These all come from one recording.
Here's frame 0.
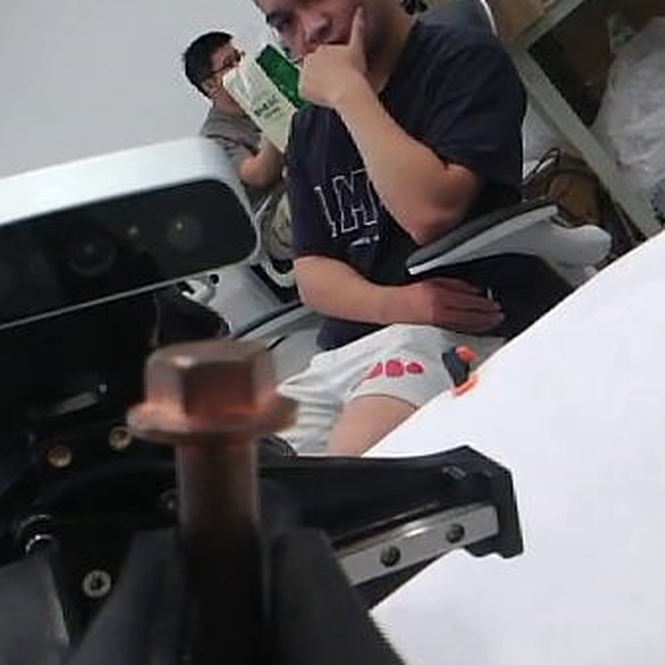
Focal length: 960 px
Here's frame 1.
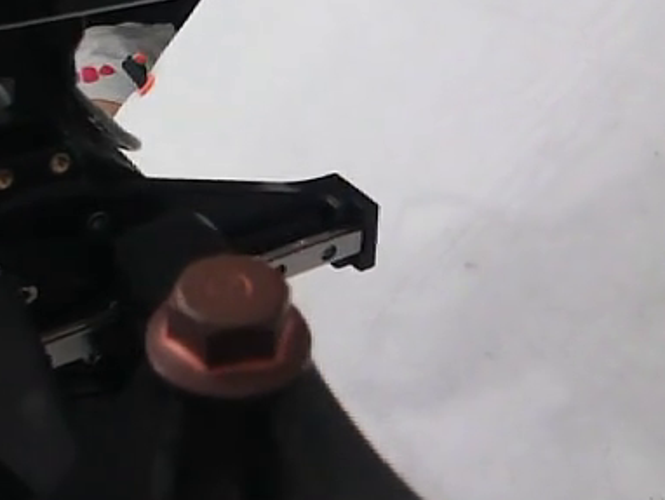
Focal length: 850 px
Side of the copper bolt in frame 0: left.
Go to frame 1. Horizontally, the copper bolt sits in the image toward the left.
